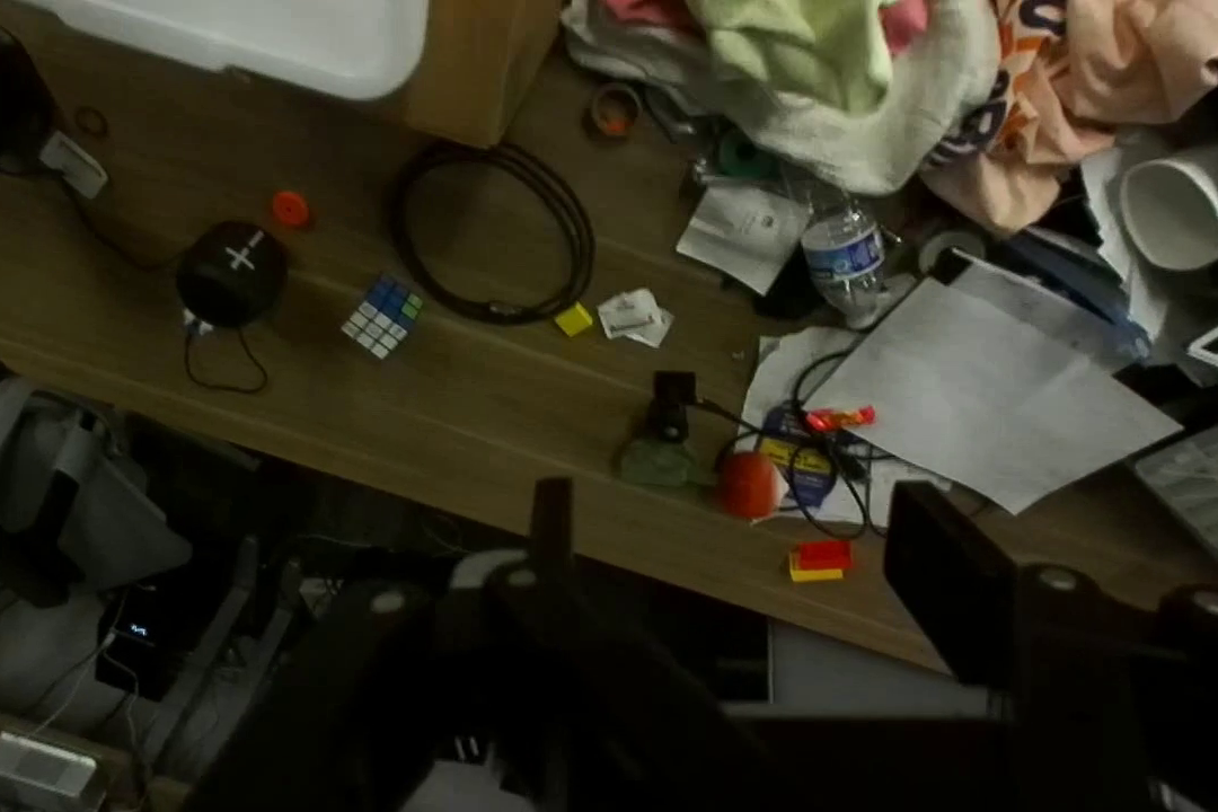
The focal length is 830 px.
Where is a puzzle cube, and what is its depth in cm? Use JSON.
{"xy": [382, 316], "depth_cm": 88.7}
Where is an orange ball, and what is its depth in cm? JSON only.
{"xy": [749, 485], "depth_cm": 97.1}
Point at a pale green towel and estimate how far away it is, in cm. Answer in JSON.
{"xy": [805, 51], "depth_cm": 59.0}
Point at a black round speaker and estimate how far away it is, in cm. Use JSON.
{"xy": [232, 274], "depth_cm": 83.5}
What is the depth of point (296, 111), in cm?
80.6
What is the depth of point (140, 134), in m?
0.858
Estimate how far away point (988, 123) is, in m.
0.617
